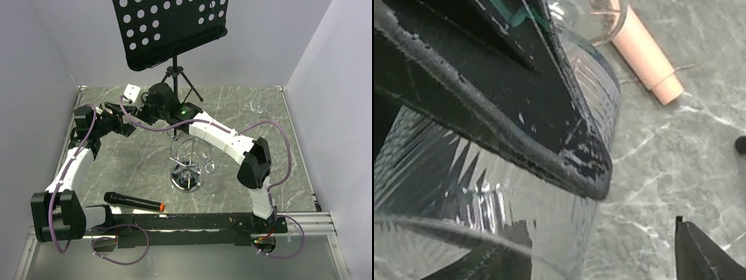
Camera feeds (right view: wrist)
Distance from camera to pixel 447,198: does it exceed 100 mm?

yes

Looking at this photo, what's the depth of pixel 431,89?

approx. 107 mm

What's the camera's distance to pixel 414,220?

approx. 121 mm

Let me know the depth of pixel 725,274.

approx. 94 mm

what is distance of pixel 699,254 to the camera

approx. 106 mm

